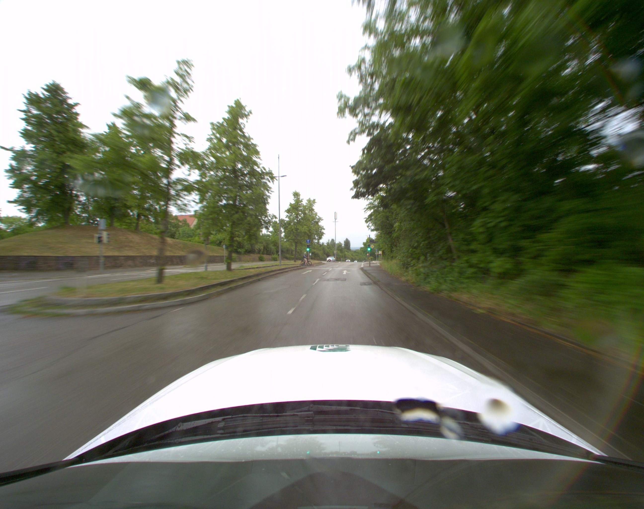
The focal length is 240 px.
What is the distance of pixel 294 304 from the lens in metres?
7.27

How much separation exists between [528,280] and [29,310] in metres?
11.9

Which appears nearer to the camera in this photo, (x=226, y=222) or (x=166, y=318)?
(x=166, y=318)

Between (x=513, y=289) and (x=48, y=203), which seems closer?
(x=513, y=289)

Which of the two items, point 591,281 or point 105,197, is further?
point 105,197

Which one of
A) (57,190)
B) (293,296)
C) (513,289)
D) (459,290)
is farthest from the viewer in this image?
(57,190)

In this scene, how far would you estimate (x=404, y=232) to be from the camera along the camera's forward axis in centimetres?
1730

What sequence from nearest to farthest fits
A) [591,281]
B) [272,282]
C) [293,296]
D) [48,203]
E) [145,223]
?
[591,281], [293,296], [272,282], [48,203], [145,223]

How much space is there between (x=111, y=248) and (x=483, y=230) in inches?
1246

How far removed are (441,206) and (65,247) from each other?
3027cm

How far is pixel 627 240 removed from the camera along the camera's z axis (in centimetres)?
386

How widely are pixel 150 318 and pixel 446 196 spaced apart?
951 centimetres

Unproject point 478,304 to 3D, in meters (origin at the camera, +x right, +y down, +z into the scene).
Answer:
(3.69, 1.22, 5.86)

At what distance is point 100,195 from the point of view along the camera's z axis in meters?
30.1

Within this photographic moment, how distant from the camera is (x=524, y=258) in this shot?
635 cm

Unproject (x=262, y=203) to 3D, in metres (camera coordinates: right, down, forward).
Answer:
(-4.49, -3.42, 16.90)

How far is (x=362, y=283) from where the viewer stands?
12613 millimetres

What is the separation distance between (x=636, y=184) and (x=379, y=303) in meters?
5.34

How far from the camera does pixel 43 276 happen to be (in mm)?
16175

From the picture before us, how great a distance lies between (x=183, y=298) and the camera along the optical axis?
7471 mm

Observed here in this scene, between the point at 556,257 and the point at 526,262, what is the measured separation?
2.00ft

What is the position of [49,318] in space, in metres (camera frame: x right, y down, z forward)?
(-6.46, 1.51, 5.63)

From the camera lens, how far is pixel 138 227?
33.9 meters
